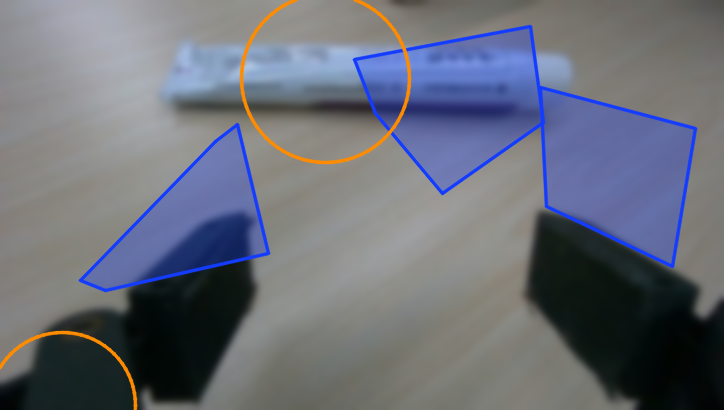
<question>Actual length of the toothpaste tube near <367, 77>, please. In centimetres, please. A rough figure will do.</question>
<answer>20 cm</answer>
